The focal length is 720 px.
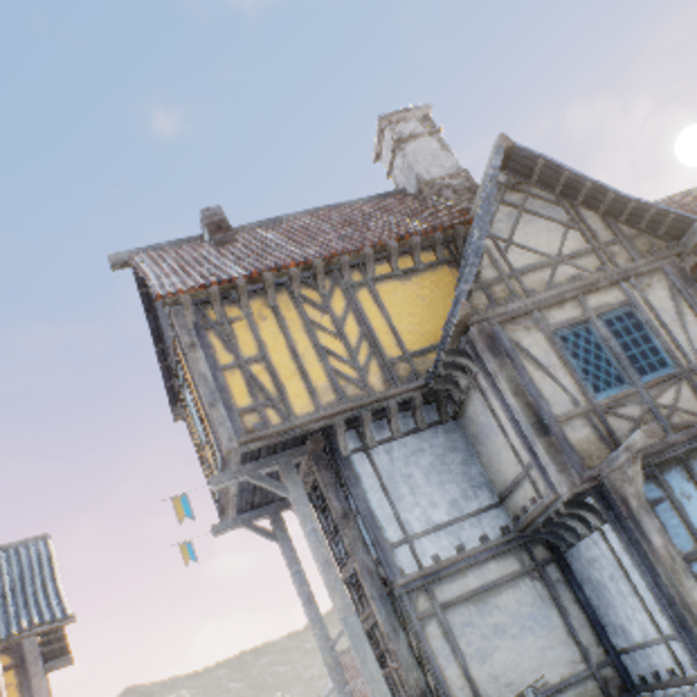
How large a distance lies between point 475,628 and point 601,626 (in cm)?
217

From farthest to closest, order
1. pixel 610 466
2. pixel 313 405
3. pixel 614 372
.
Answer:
pixel 313 405 > pixel 614 372 > pixel 610 466

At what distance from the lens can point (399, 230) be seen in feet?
48.7

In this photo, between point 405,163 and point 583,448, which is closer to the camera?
point 583,448

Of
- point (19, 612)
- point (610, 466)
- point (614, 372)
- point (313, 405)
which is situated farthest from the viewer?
point (19, 612)

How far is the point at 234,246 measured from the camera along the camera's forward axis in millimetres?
15593

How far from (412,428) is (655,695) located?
5689 millimetres

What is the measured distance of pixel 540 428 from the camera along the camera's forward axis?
1090cm

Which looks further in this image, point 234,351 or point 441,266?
point 441,266

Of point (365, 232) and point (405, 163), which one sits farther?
point (405, 163)

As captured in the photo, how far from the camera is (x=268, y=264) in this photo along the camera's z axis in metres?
13.6

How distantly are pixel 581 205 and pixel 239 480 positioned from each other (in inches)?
310

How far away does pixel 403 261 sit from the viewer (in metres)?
14.5

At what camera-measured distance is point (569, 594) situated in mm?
12009

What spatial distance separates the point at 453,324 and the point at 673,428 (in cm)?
374

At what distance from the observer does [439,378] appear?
42.1 ft

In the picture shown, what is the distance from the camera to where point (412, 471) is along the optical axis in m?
12.7

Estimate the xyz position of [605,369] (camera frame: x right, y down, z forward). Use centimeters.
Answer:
(412, 36, 1151)

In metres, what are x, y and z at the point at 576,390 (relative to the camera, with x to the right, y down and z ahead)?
(3.59, 0.67, 11.28)

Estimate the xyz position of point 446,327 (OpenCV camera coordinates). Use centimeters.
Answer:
(157, -32, 1155)

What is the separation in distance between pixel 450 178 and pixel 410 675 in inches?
448

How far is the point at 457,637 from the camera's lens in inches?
447

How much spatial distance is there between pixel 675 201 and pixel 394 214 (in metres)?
7.00
